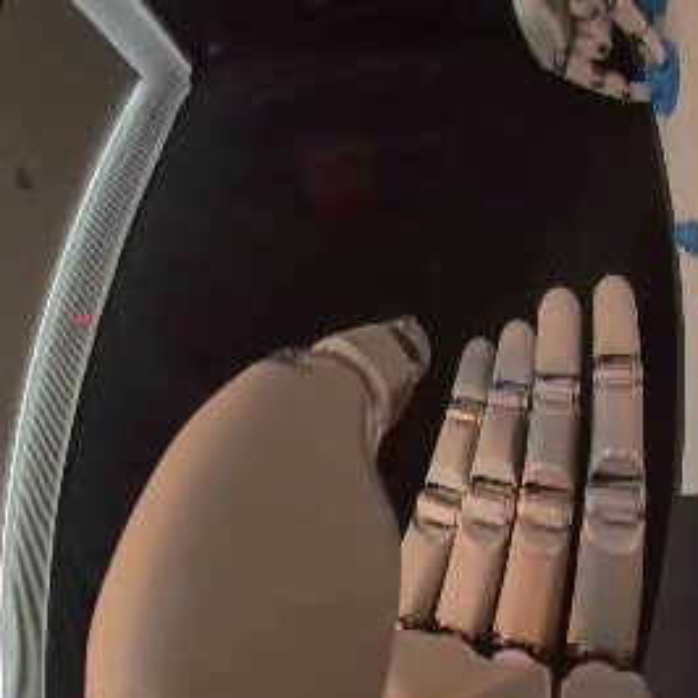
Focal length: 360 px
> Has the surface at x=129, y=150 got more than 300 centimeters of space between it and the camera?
no
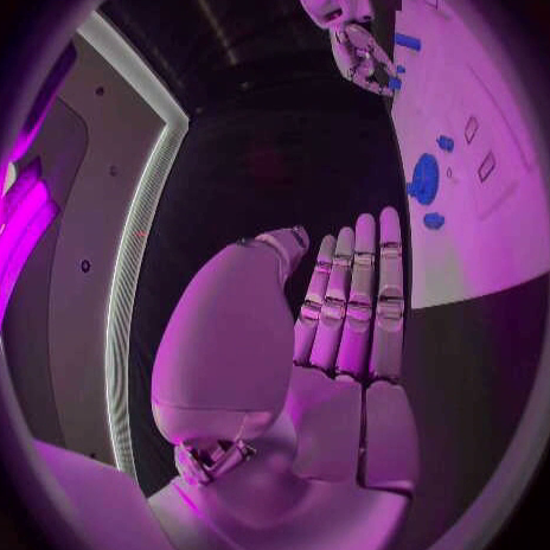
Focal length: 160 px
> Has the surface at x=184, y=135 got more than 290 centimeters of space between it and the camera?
no
